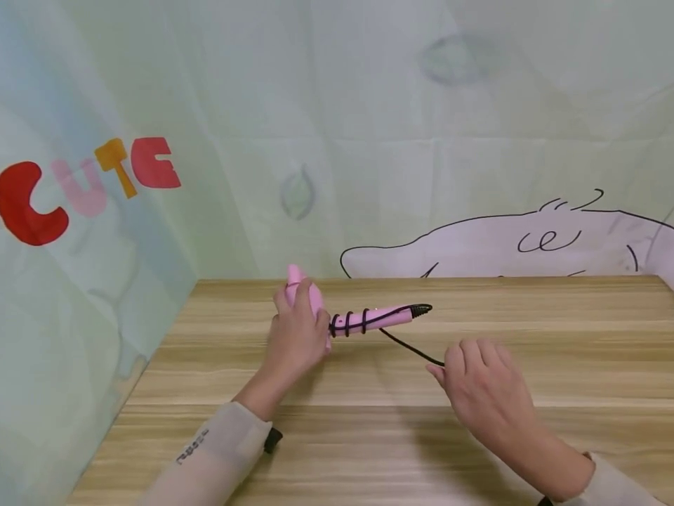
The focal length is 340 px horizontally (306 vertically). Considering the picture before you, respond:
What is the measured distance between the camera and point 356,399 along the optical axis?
534mm

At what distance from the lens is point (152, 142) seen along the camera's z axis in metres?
0.572

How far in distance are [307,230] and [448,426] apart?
0.433 m

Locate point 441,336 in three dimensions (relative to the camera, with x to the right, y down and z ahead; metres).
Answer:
(0.191, 0.168, 0.614)

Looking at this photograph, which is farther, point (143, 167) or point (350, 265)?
point (350, 265)

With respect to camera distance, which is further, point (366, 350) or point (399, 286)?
point (399, 286)

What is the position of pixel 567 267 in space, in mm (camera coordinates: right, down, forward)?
(483, 33, 692)

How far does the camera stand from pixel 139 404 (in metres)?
0.550

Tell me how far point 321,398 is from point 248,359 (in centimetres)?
14.8

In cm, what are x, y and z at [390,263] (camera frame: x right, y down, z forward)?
(11.4, 2.6, 72.2)

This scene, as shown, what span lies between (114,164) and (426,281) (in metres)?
0.604

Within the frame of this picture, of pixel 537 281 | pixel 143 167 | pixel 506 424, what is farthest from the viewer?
pixel 537 281

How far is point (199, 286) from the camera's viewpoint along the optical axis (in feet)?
2.468

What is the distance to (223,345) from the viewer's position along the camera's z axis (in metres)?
0.624

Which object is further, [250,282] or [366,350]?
[250,282]

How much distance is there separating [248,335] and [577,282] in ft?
2.213

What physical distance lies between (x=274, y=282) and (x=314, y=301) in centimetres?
25.7

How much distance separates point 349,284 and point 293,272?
0.653 feet

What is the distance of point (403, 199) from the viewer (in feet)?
1.985

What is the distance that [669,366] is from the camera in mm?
516

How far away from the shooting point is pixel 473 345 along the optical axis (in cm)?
39.9

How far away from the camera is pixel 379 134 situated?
1.742 ft

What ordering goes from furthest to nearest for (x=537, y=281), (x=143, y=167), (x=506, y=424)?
(x=537, y=281)
(x=143, y=167)
(x=506, y=424)
